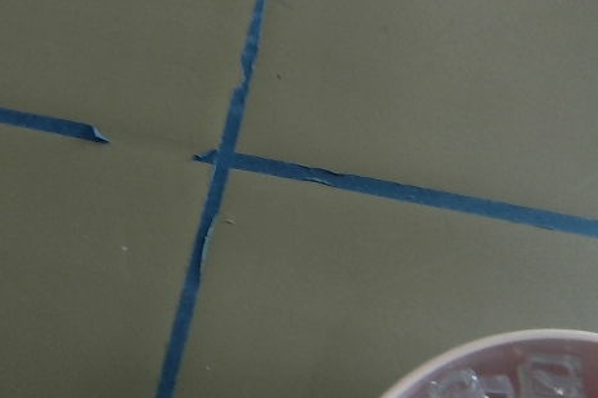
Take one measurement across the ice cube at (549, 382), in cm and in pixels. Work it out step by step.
Actual size ≈ 2.8 cm
Endpoints: (519, 384), (582, 380)
Apparent size = √((582 − 519)² + (384 − 380)²) = 63 px
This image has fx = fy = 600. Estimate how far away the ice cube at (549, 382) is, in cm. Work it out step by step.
Distance = focal length × actual size ÷ apparent size = 600 × 2.8 ÷ 63 = 26.7 cm
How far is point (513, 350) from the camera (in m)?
0.25
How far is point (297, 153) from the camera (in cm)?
36.2
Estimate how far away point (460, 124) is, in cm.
35.9
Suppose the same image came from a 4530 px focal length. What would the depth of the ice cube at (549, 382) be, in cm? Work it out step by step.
Distance = focal length × actual size ÷ apparent size = 4530 × 2.8 ÷ 63 = 201.3 cm
